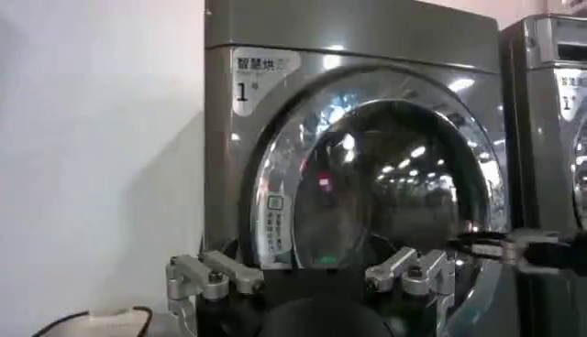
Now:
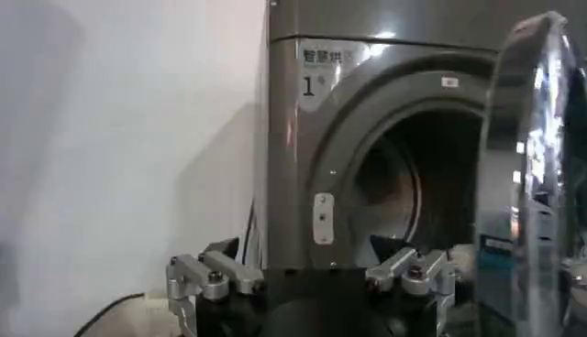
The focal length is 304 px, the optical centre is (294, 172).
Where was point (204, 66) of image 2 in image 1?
[154, 74]
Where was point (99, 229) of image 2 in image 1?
[39, 245]
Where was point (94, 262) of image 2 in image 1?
[34, 281]
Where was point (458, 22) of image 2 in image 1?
[383, 33]
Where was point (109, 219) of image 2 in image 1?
[51, 234]
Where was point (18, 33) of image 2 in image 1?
out of view
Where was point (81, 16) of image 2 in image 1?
[15, 19]
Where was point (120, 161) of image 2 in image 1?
[64, 173]
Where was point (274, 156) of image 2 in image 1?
[211, 160]
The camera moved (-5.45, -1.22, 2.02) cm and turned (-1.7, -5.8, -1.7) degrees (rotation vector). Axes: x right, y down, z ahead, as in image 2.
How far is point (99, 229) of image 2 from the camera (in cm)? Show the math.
Same point in image 1: (39, 245)
Lens distortion: small
Corrected for the turn = (39, 245) rotated by (1.7, 5.8, 1.7) degrees = (87, 224)
Shift in x = 87 - 99 = -12 px
Pixels from centre = 87 - 294 = -207 px
Depth = (focal length · move right - pixels from centre · move ahead) / shift = (304 · (-5.45) - (-207) · 2.02) / (-12) = (-1656.8 - (-418.14)) / (-12) = -1238.66 / (-12) = 103.2 cm
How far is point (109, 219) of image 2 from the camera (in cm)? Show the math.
Same point in image 1: (51, 234)
Lens distortion: small
Corrected for the turn = (51, 234) rotated by (1.7, 5.8, 1.7) degrees = (97, 214)
Shift in x = 97 - 109 = -12 px
Pixels from centre = 97 - 294 = -197 px
Depth = (focal length · move right - pixels from centre · move ahead) / shift = (304 · (-5.45) - (-197) · 2.02) / (-12) = (-1656.8 - (-397.94)) / (-12) = -1258.86 / (-12) = 104.9 cm
